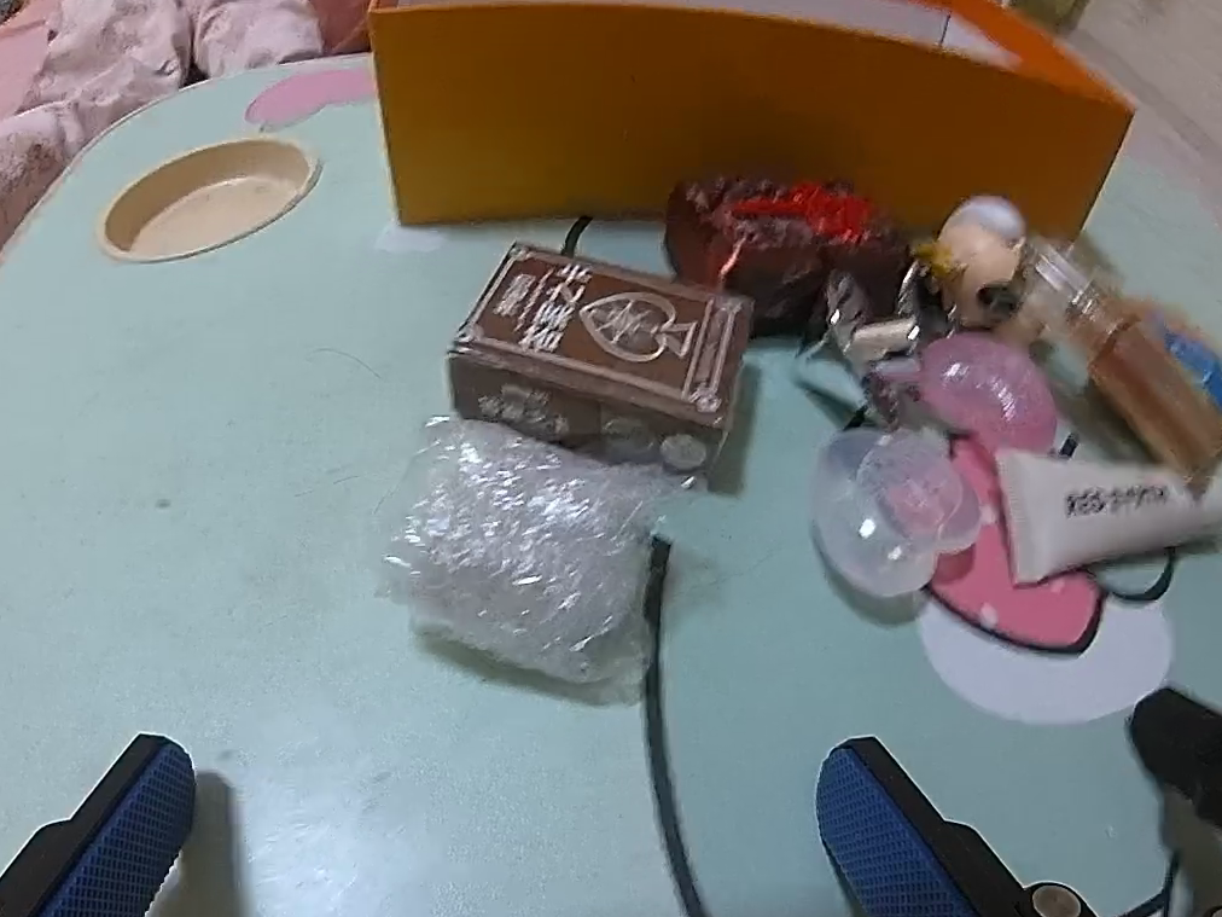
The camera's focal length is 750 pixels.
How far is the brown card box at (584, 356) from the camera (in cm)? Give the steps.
True size ≈ 5.4 cm
Opposite edges: (462, 327), (735, 392)
Size in pixels = √((735 - 462)² + (392 - 327)²) = 281 px
Depth = focal length × true size / size in pixels = 750 × 5.4 / 281 = 14.4 cm
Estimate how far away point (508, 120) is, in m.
0.17
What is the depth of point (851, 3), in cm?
22.7
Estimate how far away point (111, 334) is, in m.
0.18
